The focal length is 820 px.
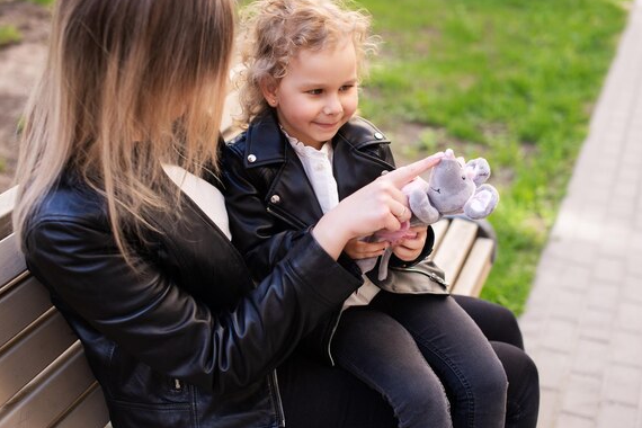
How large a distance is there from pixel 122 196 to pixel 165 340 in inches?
11.9

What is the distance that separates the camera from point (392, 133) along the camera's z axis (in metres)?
5.42

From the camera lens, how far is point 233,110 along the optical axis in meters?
2.75

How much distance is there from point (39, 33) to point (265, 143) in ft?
15.0

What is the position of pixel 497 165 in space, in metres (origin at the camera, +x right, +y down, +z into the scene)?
(1.10, -0.30, 5.06)

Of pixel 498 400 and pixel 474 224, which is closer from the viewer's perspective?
pixel 498 400

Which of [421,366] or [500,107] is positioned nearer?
[421,366]

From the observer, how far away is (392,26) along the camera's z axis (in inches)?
292

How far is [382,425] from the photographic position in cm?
193

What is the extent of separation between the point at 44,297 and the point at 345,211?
689mm

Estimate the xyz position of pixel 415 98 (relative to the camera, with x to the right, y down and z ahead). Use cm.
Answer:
(67, -83, 584)

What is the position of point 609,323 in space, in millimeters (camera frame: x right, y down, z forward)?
(1295, 492, 3644)

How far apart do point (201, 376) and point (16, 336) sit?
0.41 metres

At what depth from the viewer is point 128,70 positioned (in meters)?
1.53

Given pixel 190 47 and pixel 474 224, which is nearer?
pixel 190 47

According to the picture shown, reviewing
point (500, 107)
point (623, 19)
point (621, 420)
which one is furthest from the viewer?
point (623, 19)

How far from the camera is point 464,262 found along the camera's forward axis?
10.2ft

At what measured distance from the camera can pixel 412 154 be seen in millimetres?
5126

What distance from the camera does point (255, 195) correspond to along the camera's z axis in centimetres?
201

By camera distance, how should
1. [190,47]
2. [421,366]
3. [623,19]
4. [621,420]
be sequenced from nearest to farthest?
[190,47]
[421,366]
[621,420]
[623,19]

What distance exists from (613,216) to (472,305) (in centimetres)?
240

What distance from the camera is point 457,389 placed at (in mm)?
2020

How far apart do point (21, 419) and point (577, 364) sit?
236cm
